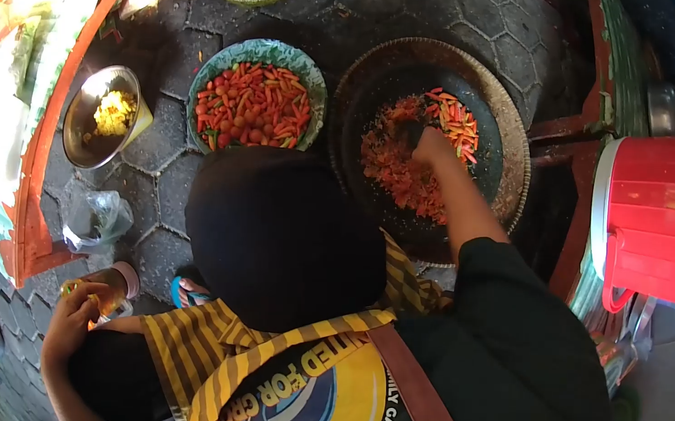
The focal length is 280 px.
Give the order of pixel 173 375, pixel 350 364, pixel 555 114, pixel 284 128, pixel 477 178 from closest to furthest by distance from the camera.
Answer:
pixel 350 364, pixel 173 375, pixel 284 128, pixel 477 178, pixel 555 114

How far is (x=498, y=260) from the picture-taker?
10.91 inches

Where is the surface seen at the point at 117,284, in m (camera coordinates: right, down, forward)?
(-0.501, 0.171, 0.474)

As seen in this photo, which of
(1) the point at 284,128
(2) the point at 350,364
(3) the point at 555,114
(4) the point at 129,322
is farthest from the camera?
(3) the point at 555,114

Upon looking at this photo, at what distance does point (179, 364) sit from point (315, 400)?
0.725ft

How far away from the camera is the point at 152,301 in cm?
60.1

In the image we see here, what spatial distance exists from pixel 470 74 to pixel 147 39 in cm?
91.3

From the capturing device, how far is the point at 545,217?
0.772 metres

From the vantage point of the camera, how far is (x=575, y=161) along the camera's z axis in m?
0.523

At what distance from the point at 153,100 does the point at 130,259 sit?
41.7 centimetres

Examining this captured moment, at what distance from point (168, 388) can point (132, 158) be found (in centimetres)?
56.2

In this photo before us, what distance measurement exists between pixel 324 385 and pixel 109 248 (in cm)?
69.4

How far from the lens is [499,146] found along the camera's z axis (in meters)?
0.596

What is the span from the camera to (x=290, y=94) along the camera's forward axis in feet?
1.904

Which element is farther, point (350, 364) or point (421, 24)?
point (421, 24)

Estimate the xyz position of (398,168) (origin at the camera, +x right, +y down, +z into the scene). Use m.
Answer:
(0.134, -0.092, 0.597)

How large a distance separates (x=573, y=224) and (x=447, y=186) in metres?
0.374

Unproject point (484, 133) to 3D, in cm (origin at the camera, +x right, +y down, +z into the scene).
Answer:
(36.5, -19.0, 60.4)

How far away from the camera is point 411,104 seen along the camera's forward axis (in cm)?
58.9

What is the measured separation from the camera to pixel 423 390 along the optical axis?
0.528ft

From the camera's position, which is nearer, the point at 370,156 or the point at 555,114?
the point at 370,156

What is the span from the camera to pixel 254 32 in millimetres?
584

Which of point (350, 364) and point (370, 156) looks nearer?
point (350, 364)
